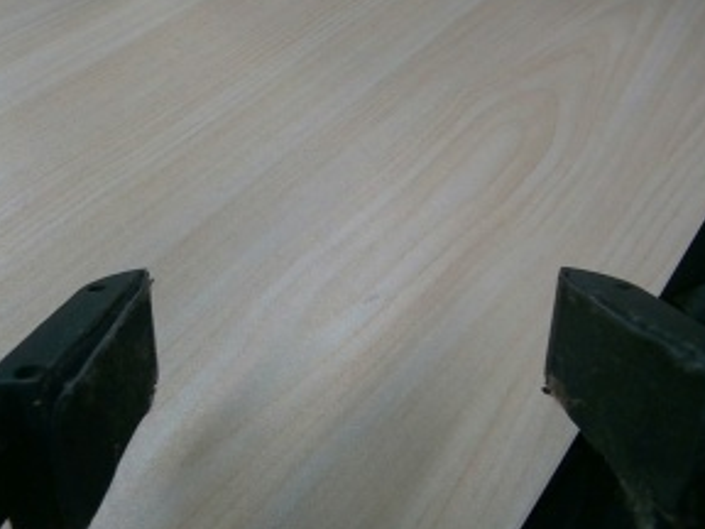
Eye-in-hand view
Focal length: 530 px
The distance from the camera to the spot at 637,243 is 161 mm.
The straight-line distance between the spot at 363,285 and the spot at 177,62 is 108 mm.
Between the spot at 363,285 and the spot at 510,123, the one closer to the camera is the spot at 363,285.
